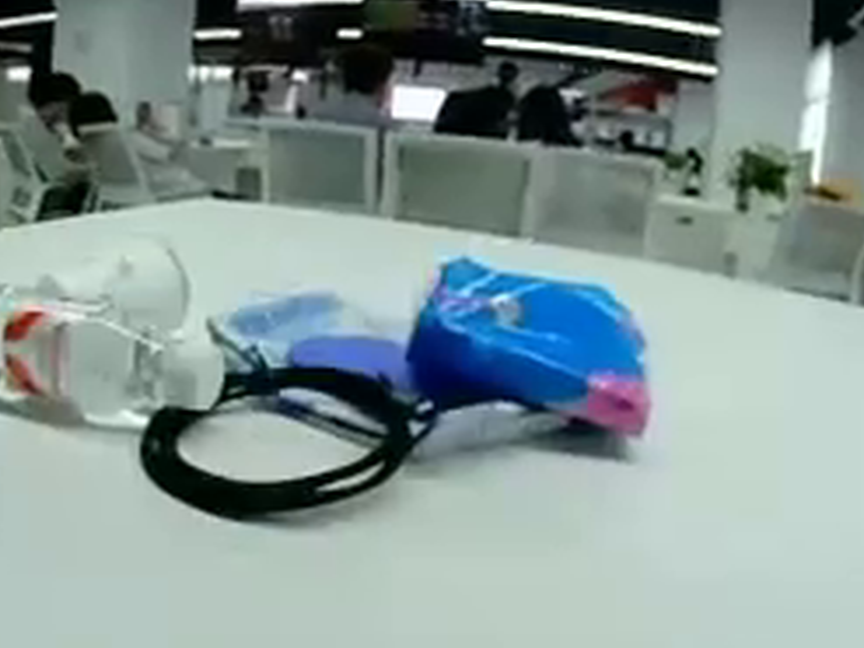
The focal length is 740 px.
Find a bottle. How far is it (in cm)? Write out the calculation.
Pixel: (19, 345)
Edges: (67, 409), (90, 306)
Size in pixels = √((90 - 67)² + (409 - 306)²) = 106 px
Physical size ≈ 5.4 cm
Depth = focal length × physical size / size in pixels = 740 × 5.4 / 106 = 37.7 cm
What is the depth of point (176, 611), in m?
0.233
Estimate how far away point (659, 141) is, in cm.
540.3
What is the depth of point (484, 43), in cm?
327.6
